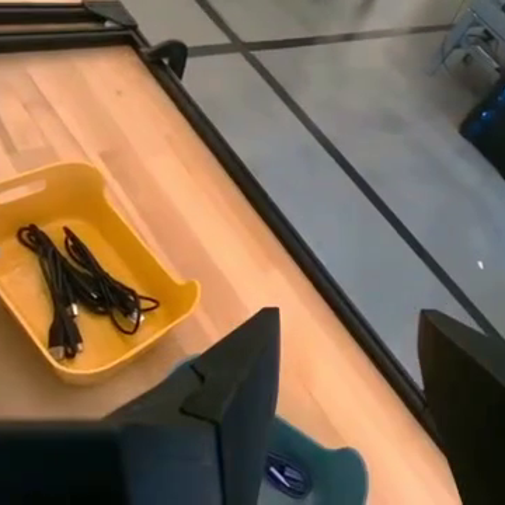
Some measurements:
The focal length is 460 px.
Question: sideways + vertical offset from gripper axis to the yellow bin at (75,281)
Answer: left: 24.6 cm and down: 13.2 cm

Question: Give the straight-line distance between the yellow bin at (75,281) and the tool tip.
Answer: about 42.2 cm

